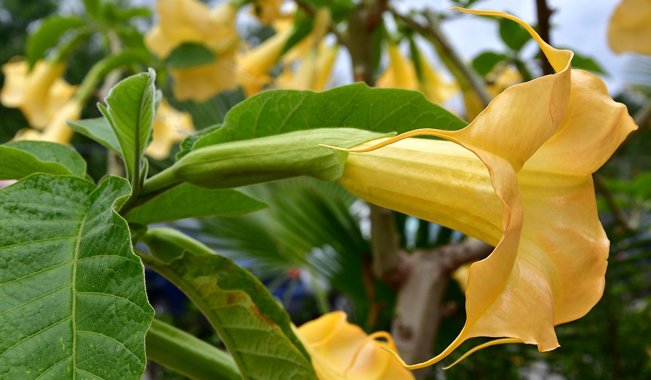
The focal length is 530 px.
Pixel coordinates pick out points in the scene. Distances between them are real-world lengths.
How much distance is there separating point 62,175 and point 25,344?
0.37ft

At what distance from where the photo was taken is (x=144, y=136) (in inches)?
14.0

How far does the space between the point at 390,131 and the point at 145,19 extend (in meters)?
9.09

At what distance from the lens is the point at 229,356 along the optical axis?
0.39m

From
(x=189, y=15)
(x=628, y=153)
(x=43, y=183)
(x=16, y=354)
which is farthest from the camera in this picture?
(x=628, y=153)

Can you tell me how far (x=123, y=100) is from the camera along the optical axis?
34 cm

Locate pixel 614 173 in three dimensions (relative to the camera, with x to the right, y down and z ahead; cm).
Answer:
(344, -19, 628)

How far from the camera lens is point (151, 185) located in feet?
1.18

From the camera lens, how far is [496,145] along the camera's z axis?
25 centimetres

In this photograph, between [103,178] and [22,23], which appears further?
[22,23]

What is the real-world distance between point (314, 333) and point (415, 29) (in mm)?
796

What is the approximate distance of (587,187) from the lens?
1.02 ft

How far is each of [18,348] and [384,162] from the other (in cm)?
21

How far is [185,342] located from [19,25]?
405 inches

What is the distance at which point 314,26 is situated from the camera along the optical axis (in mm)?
1073

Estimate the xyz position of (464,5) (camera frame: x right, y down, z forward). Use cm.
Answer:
(28, -37, 107)

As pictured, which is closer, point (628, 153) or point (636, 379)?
point (636, 379)

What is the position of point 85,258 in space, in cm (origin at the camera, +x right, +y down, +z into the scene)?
(-12, 3, 27)

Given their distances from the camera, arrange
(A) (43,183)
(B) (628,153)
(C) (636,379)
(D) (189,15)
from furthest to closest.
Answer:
(B) (628,153) → (C) (636,379) → (D) (189,15) → (A) (43,183)

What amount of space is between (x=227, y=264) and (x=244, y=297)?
3 cm

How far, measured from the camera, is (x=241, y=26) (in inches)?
297

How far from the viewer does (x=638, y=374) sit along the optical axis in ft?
5.25

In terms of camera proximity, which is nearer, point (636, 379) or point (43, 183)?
point (43, 183)
